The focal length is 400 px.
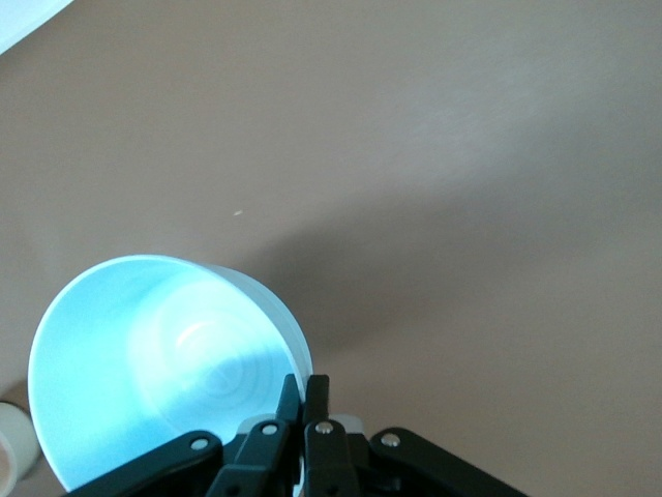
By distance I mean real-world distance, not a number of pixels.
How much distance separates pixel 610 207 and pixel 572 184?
0.121 feet

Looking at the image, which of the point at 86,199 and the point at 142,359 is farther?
the point at 86,199

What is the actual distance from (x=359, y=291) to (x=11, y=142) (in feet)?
1.397

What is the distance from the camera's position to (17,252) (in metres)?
0.474

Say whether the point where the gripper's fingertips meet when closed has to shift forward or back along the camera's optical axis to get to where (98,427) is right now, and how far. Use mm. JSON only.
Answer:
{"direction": "forward", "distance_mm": 19}

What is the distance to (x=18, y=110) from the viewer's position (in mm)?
440

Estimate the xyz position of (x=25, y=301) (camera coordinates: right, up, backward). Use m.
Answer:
(-0.376, -0.063, -0.484)

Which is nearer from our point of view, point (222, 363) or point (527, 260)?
point (222, 363)

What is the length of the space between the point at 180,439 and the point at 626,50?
0.405 meters

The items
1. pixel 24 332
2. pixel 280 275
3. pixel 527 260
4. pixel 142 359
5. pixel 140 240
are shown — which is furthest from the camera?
pixel 24 332

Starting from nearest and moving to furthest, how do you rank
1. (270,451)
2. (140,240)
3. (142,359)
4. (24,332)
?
(270,451) → (142,359) → (140,240) → (24,332)

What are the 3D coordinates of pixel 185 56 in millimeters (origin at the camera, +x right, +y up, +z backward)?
(-146, 192, -393)

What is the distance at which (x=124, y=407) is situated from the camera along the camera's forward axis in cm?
19.2

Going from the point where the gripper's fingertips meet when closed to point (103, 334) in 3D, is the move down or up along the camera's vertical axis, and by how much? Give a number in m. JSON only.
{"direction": "up", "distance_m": 0.021}

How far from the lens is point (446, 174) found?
0.360 m

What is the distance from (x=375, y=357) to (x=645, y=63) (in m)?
0.340

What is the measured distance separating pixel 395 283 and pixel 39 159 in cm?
41.7

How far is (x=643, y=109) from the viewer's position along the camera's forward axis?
321 millimetres

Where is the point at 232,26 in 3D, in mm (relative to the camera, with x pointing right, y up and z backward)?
(-97, 213, -379)

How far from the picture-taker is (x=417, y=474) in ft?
0.312

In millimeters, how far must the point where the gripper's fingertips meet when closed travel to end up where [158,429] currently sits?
88

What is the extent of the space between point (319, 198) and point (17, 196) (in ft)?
1.185

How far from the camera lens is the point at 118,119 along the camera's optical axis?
0.418 meters

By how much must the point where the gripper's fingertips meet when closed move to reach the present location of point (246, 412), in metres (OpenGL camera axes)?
(-0.032, -0.021, -0.034)

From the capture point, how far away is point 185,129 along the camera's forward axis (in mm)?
405

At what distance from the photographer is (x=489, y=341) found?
378mm

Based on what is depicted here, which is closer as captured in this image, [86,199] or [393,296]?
[393,296]
